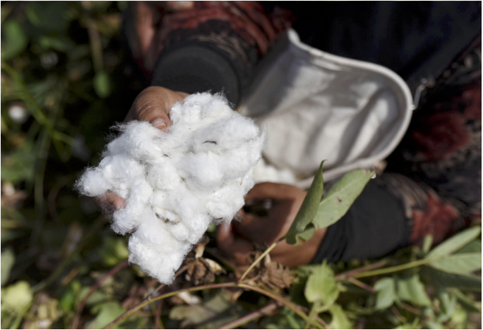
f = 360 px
Prompt: Give the depth of the plant stem at (x=391, y=269) relative to the camera. Report lengths in cm. Number only.
Response: 35.4

Prompt: So which is further, the spot at pixel (x=412, y=16) or the spot at pixel (x=267, y=233)?
Response: spot at pixel (x=412, y=16)

Prompt: Give me the range from the camera to the spot at pixel (x=158, y=268). Report lengths in cm. Number only.
Response: 21.0

Prompt: Give the depth of the spot at pixel (x=367, y=113) relative to the camera. Report lengths in cm. Number only.
Response: 40.3

